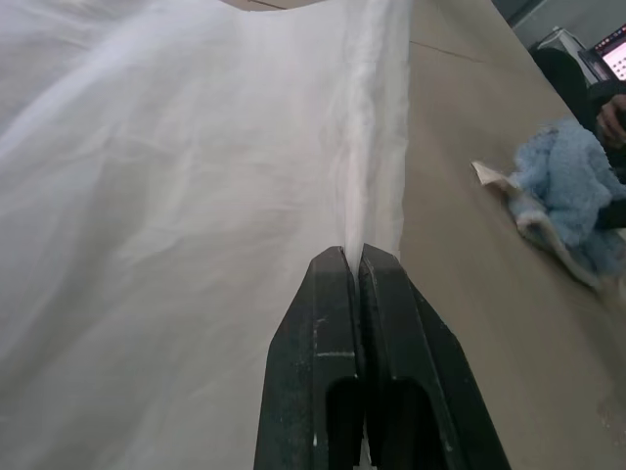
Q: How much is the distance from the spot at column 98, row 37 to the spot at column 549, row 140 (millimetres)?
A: 306
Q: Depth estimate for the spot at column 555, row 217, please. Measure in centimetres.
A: 27.6
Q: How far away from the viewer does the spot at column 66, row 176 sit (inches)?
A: 4.4
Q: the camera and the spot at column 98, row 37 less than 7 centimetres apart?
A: no
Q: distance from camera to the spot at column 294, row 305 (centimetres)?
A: 7.3
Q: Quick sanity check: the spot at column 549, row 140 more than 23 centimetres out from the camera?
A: yes
